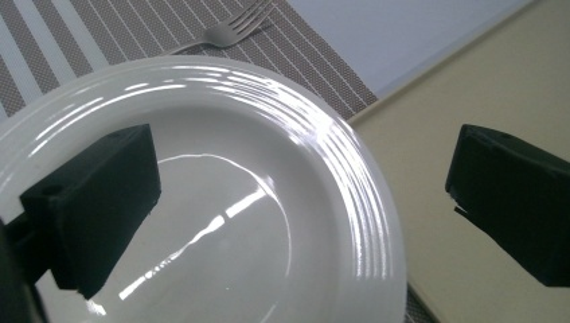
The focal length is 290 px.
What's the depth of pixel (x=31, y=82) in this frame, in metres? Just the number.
0.191

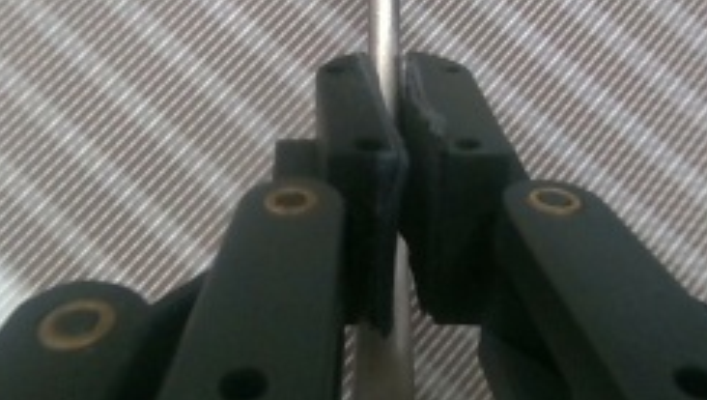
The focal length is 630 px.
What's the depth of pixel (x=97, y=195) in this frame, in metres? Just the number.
0.133

